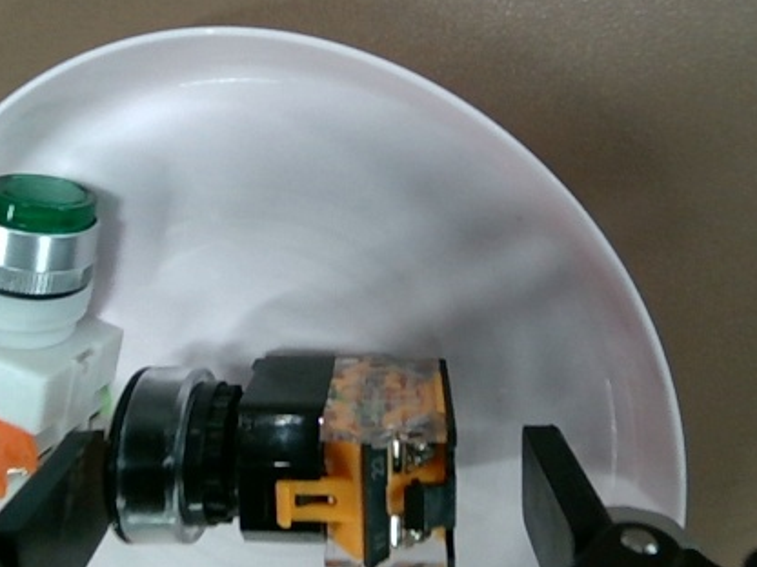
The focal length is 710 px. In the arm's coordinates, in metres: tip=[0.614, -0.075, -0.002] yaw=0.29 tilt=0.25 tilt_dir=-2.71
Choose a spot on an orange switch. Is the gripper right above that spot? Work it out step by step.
Orange switch: pixel (302, 464)
Going straight down, the gripper lands at: (314, 440)
Offset right in the picture ≈ 0.008 m
Offset up in the picture ≈ 0.011 m, ignoring height (the point only appears below the landing spot because of the viewpoint)
Picture right, in the arm's axes = (cos(yaw), sin(yaw)) = (cos(0.29), sin(0.29)) = (0.958, 0.286)
Picture up, in the arm's axes = (-sin(yaw), cos(yaw)) = (-0.286, 0.958)
Move = offset right · picture right + offset up · picture up = 0.008 · (0.958, 0.286) + 0.011 · (-0.286, 0.958) = (0.005, 0.013) m
Goal = tip + move = (0.614, -0.075) + (0.005, 0.013) = (0.619, -0.062) m
Distance to move = √(0.005² + 0.013²) = 0.014 m
Lined up (within 0.02 m)? 0.014 < 0.02, so yes
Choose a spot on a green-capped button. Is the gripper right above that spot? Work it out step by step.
Green-capped button: pixel (22, 300)
Going straight down, the gripper lands at: (314, 440)
Offset right in the picture ≈ -0.059 m
Offset up in the picture ≈ 0.036 m
Picture right, in the arm's axes = (cos(yaw), sin(yaw)) = (cos(0.29), sin(0.29)) = (0.958, 0.286)
Picture up, in the arm's axes = (-sin(yaw), cos(yaw)) = (-0.286, 0.958)
Move = offset right · picture right + offset up · picture up = -0.059 · (0.958, 0.286) + 0.036 · (-0.286, 0.958) = (-0.067, 0.018) m
Goal = tip + move = (0.614, -0.075) + (-0.067, 0.018) = (0.547, -0.057) m
Distance to move = √((-0.067)² + 0.018²) = 0.069 m
Lined up (within 0.02 m)? 0.069 ≥ 0.02, so no
